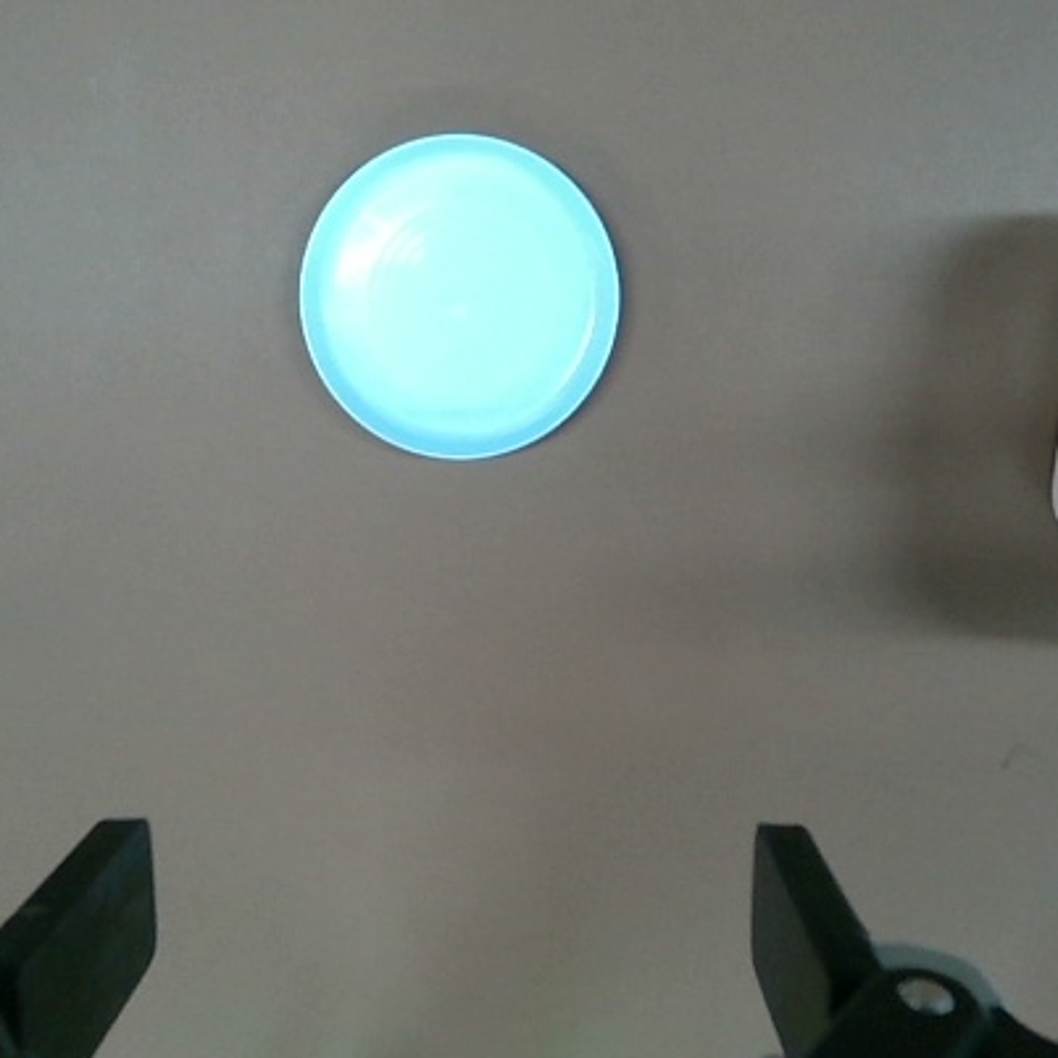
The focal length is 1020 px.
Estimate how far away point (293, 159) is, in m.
0.60
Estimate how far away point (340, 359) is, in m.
0.61
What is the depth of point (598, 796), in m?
0.67
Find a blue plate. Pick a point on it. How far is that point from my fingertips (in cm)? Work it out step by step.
Where the fingertips would meet: pixel (452, 881), depth ≈ 16.4 cm
Blue plate: pixel (459, 301), depth ≈ 60.3 cm
Ahead = object depth - fingertip depth = 60.3 - 16.4 = 43.9 cm
Right of the fingertips ≈ -2.3 cm
Down from the fingertips ≈ -17.7 cm
Total distance = sqrt(ahead^2 + right^2 + down^2) = sqrt(43.9^2 + (-2.3)^2 + (-17.7)^2) = 47.4 cm
